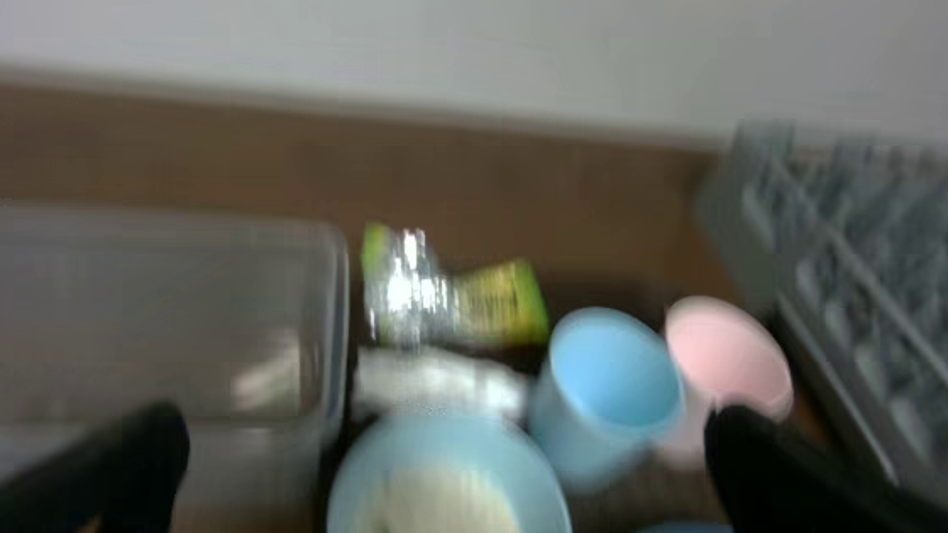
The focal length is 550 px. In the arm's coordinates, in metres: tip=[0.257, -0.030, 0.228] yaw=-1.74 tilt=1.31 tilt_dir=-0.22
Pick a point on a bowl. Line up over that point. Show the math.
Bowl: at (437, 488)
Where the gripper would land: below the image
Gap right in the image ≈ 0.036 m
Gap up in the image ≈ 0.087 m
Image right, in the arm's axes = (cos(yaw), sin(yaw)) = (cos(-1.74), sin(-1.74)) = (-0.168, -0.986)
Image up, in the arm's axes = (-sin(yaw), cos(yaw)) = (0.986, -0.168)
Move = gap right · image right + gap up · image up = 0.036 · (-0.168, -0.986) + 0.087 · (0.986, -0.168) = (0.080, -0.050) m
New position = tip + move = (0.257, -0.030) + (0.080, -0.050) = (0.337, -0.080) m
Distance to move = √(0.080² + (-0.050)²) = 0.094 m
Lined up to begin with (within 0.02 m)? 0.094 ≥ 0.02, so no
